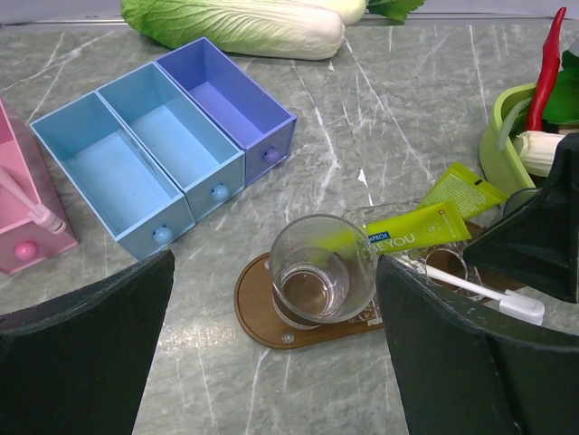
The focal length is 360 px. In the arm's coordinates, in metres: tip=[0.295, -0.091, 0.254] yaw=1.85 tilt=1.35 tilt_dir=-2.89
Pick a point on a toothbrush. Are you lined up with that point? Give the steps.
Toothbrush: at (41, 215)
Where the gripper would land if lowered vertically: (255, 339)
Offset right in the picture ≈ -0.191 m
Offset up in the picture ≈ 0.086 m
Picture right, in the arm's axes = (cos(yaw), sin(yaw)) = (cos(1.85), sin(1.85)) = (-0.276, 0.961)
Picture up, in the arm's axes = (-sin(yaw), cos(yaw)) = (-0.961, -0.276)
Move = offset right × picture right + offset up × picture up = -0.191 × (-0.276, 0.961) + 0.086 × (-0.961, -0.276) = (-0.030, -0.207) m
Goal = tip + move = (0.295, -0.091) + (-0.030, -0.207) = (0.265, -0.298) m
Distance to move = √((-0.030)² + (-0.207)²) = 0.209 m
Lined up (within 0.02 m)? 0.209 ≥ 0.02, so no
